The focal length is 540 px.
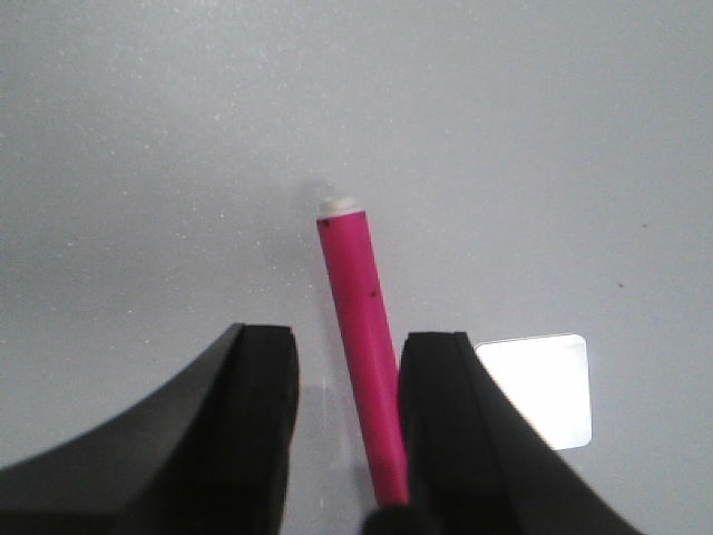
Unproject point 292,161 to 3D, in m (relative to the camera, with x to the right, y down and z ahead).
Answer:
(-0.021, -0.026, 0.177)

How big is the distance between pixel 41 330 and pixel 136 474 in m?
0.129

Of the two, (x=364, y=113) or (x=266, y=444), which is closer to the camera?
(x=266, y=444)

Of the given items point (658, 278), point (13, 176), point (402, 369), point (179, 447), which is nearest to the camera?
point (179, 447)

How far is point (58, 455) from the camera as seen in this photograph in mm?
69

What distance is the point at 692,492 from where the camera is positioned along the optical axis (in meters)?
0.195

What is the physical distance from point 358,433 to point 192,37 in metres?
0.139

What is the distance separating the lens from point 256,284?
6.99 inches

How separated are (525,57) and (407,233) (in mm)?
71

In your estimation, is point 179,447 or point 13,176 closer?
point 179,447

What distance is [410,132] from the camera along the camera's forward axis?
0.592 feet

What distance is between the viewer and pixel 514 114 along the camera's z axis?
0.603 ft

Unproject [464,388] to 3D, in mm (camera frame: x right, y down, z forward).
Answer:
(18, 25, 94)

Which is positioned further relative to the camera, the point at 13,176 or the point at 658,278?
the point at 658,278

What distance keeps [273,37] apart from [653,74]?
0.129 metres

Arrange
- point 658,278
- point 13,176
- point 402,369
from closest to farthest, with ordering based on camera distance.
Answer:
point 402,369, point 13,176, point 658,278

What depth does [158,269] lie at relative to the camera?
174 mm

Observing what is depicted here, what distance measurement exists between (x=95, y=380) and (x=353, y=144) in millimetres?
111

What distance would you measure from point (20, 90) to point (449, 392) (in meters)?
0.158

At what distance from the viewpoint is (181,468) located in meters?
0.069

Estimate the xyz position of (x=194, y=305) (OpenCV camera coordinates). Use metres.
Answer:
(-0.052, 0.020, 0.176)

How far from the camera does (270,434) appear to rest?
0.080 meters

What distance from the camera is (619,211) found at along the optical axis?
0.618 ft
